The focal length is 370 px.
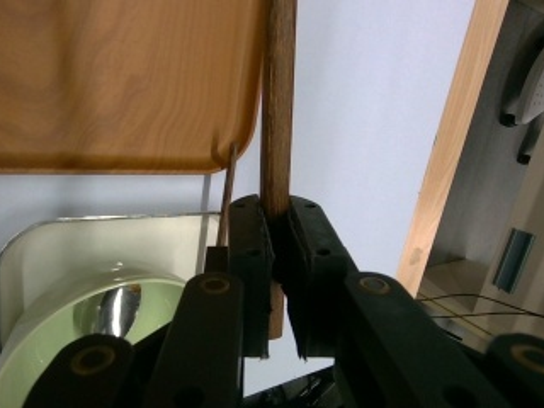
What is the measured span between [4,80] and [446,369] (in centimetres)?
20.1

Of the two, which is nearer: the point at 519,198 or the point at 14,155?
the point at 14,155

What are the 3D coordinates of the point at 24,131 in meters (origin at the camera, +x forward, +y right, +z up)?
(0.172, -0.123, 0.036)

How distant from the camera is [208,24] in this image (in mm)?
210

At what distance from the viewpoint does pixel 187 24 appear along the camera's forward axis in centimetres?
20.4

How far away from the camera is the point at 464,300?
1.415m

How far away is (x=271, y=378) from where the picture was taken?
0.357 metres

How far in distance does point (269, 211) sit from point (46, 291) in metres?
0.170

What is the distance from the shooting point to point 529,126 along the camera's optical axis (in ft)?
5.979

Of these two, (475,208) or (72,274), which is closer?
(72,274)

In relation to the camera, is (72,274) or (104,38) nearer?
(104,38)

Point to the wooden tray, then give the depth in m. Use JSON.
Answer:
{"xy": [65, 84], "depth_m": 0.177}

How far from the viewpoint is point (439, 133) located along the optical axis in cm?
42.1

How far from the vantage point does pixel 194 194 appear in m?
0.243

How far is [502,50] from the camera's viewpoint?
59.67 inches

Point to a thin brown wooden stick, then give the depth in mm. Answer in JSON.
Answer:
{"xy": [276, 109], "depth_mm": 89}

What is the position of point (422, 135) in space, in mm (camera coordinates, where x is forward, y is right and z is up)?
(370, 144, 67)

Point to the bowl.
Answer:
(90, 332)

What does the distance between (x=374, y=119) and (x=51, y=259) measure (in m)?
0.267

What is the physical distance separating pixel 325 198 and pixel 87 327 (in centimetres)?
20.5
